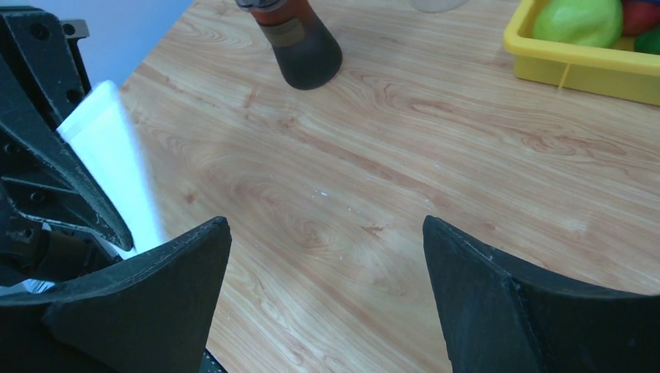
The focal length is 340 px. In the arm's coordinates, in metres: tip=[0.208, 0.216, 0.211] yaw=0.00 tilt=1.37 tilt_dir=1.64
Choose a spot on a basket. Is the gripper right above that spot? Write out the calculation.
Basket: at (617, 73)
Spot straight below the gripper: (391, 296)
Offset right in the picture ≈ 0.223 m
Offset up in the picture ≈ 0.169 m
Picture right, in the arm's axes = (cos(yaw), sin(yaw)) = (cos(0.00), sin(0.00)) = (1.000, 0.000)
Picture up, in the arm's axes = (-sin(yaw), cos(yaw)) = (0.000, 1.000)
Move = offset right · picture right + offset up · picture up = 0.223 · (1.000, 0.000) + 0.169 · (0.000, 1.000) = (0.223, 0.169) m
New position = tip + move = (0.208, 0.216) + (0.223, 0.169) = (0.431, 0.385) m
Distance to move = √(0.223² + 0.169²) = 0.280 m
Lined up (within 0.02 m)? 0.280 ≥ 0.02, so no
